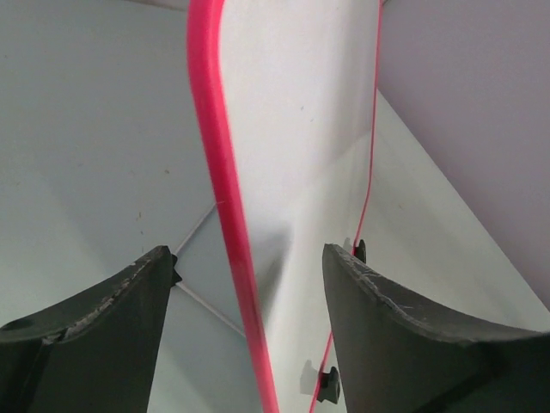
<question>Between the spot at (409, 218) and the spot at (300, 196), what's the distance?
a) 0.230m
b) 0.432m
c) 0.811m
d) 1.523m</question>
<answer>b</answer>
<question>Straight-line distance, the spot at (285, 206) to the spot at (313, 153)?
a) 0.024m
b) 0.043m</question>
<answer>b</answer>
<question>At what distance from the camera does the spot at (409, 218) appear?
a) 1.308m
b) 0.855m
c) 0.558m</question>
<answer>c</answer>
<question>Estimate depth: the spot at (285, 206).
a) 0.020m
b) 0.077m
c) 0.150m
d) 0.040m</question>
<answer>c</answer>
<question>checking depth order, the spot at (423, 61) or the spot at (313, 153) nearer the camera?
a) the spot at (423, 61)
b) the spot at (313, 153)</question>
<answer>b</answer>
